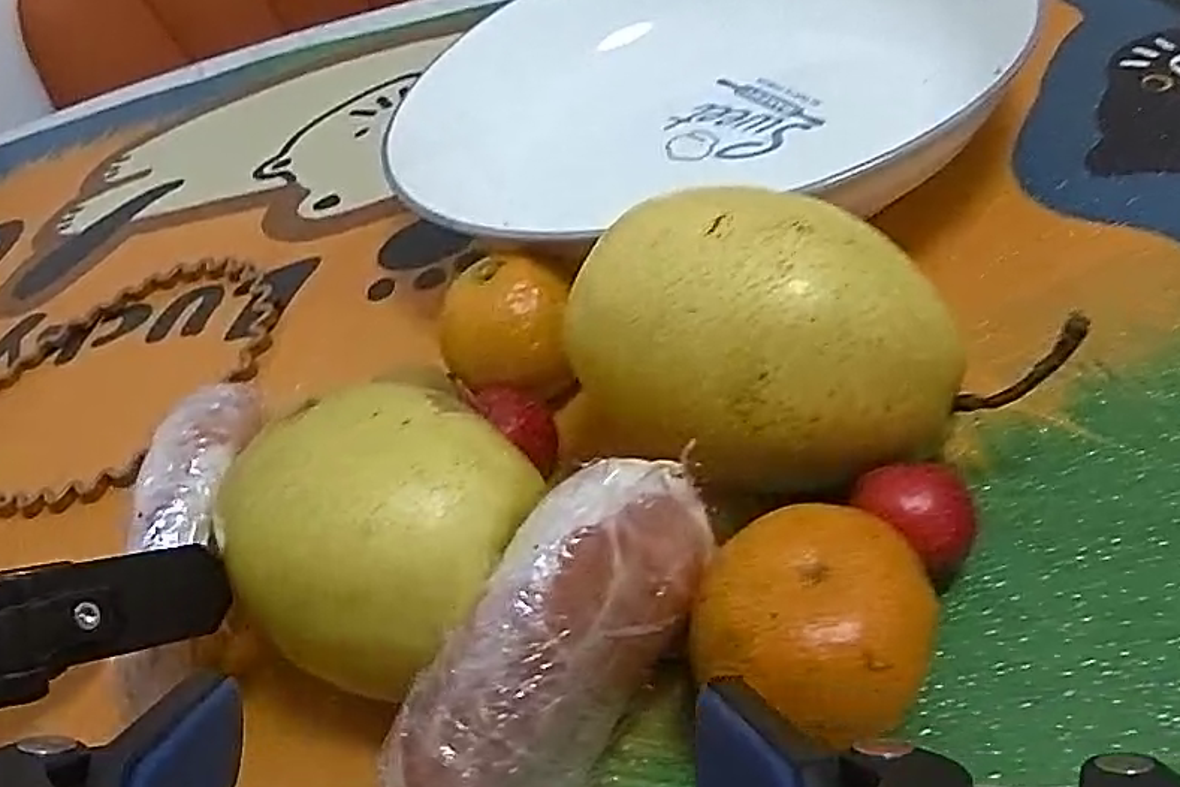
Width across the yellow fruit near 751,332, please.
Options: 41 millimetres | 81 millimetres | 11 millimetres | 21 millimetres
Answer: 81 millimetres
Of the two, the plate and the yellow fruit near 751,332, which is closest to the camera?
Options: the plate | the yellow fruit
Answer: the yellow fruit
